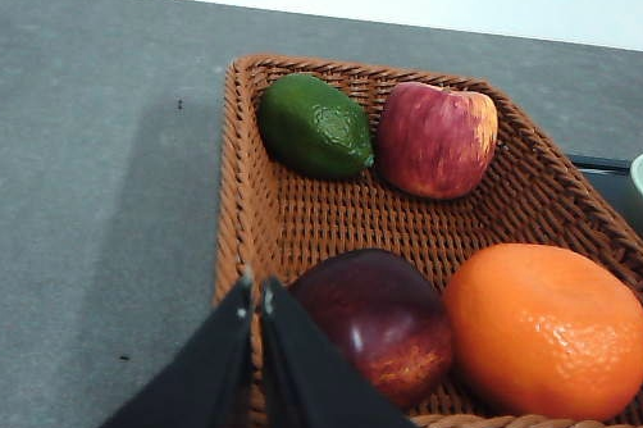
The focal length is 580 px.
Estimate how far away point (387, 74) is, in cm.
41.7
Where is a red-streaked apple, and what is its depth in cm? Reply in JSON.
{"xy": [434, 131], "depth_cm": 33.8}
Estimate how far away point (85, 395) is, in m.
0.240
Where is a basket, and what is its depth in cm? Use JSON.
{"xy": [287, 221], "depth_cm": 33.9}
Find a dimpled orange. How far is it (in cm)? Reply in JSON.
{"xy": [551, 333], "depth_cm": 21.1}
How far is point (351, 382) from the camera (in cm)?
8.5
